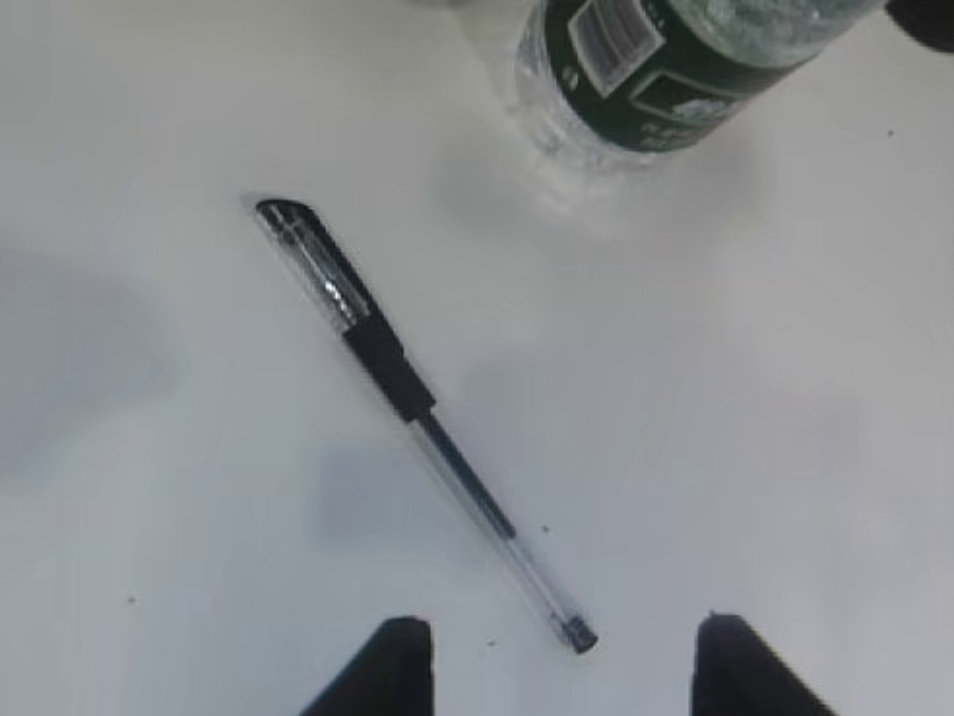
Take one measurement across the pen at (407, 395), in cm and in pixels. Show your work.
True size ≈ 15.1 cm
Opposite edges: (276, 198), (578, 652)
Apparent size = sqrt((578 - 276)^2 + (652 - 198)^2) = 545 px
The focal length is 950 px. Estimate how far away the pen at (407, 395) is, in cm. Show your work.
Distance = focal length * true size / apparent size = 950 * 15.1 / 545 = 26.3 cm
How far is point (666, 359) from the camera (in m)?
0.301
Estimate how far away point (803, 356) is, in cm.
32.5
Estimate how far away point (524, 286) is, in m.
0.283
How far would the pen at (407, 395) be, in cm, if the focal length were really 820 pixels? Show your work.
Distance = focal length * true size / apparent size = 820 * 15.1 / 545 = 22.7 cm
